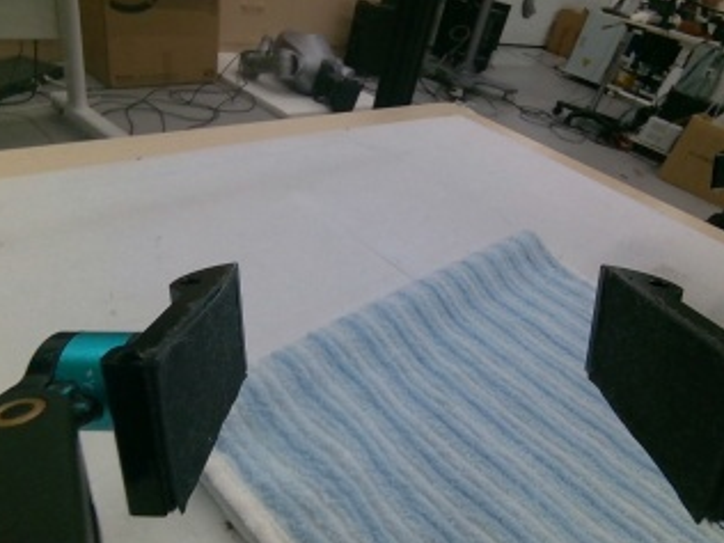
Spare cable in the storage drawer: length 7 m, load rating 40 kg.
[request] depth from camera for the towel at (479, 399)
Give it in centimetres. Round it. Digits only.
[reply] 23
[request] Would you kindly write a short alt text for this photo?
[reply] A robot's view of a blue and white striped cloth lying on a white tabletop in a cluttered room.
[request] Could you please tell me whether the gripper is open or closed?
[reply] The gripper is open.
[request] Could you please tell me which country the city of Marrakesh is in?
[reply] Marrakesh is in Morocco.
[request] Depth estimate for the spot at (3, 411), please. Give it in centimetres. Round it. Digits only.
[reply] 6
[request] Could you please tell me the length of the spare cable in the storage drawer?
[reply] 7 m
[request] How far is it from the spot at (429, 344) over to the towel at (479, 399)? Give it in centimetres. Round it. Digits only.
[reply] 4
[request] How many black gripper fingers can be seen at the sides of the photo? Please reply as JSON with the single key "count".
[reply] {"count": 2}
